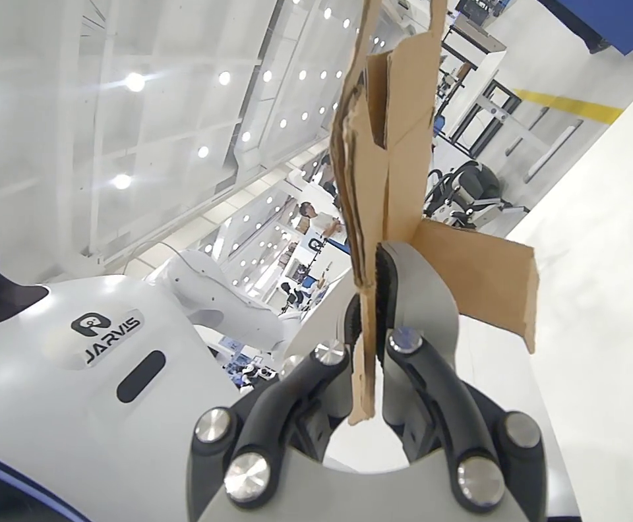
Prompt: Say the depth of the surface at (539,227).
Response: 22.9 inches

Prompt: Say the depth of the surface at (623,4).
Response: 63.1 inches

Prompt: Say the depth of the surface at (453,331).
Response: 3.6 inches

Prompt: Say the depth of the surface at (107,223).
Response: 208.0 inches

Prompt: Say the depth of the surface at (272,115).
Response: 274.8 inches

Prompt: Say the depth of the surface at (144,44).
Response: 166.8 inches

